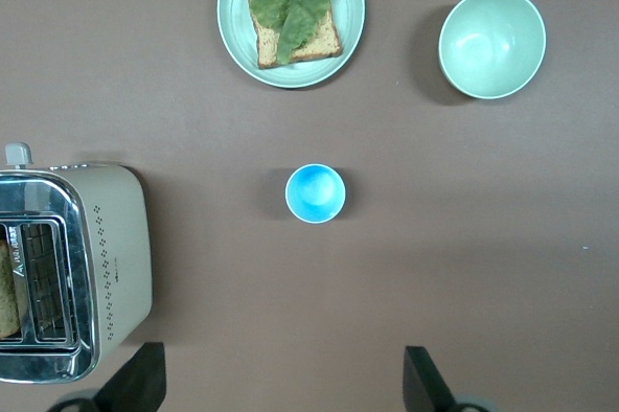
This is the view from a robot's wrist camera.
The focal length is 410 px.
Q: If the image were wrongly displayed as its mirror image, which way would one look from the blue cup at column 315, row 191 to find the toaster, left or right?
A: right
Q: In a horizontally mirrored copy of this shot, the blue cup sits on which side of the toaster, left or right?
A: left
